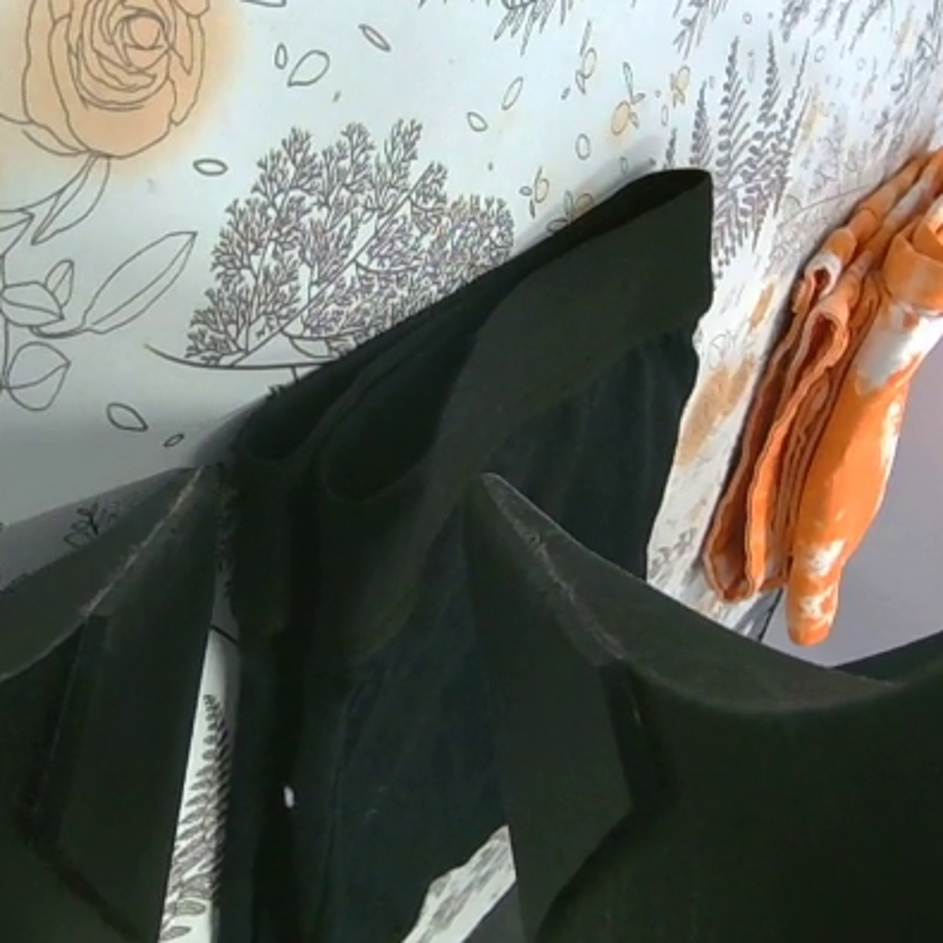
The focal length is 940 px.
[request] In this image, should the gripper shift left or right to widen the gap between itself and the orange cloth at pixel <872, 299>?
[reply] left
[request] Looking at this image, is the black fabric at pixel <547, 376> placed to the right or the left of the orange cloth at pixel <872, 299>?
[reply] left
[request] Look at the black fabric at pixel <547, 376>. Is the orange cloth at pixel <872, 299> farther from the camera than that, or closer?
[reply] farther
